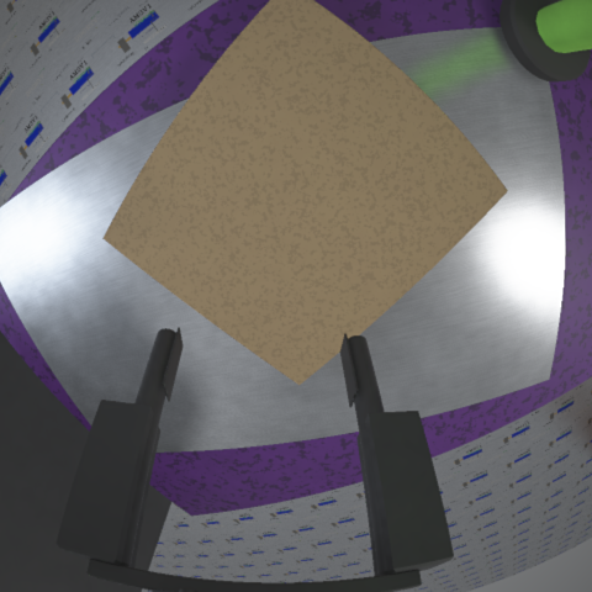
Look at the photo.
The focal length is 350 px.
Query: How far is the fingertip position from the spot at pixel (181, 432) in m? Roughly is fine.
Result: About 0.31 m
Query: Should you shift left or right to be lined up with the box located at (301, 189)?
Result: Right
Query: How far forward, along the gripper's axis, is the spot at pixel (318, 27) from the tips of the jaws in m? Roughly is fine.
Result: About 0.14 m
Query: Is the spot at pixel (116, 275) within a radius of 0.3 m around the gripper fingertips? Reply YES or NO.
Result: YES
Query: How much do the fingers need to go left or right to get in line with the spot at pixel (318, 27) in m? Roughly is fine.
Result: 0.03 m right
